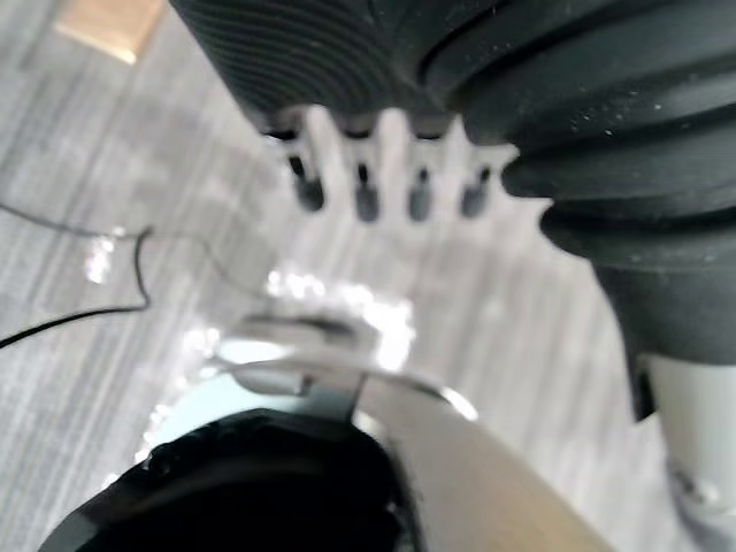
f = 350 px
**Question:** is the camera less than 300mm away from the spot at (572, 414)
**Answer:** No.

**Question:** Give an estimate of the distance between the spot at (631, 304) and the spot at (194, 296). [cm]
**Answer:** Somewhere around 62.6cm.

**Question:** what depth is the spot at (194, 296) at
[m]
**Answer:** Somewhere near 0.595m.

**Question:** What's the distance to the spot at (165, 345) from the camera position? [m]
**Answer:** About 0.590m.

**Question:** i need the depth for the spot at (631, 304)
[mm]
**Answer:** Close to 107mm.

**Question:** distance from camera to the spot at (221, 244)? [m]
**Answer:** Roughly 0.600m.

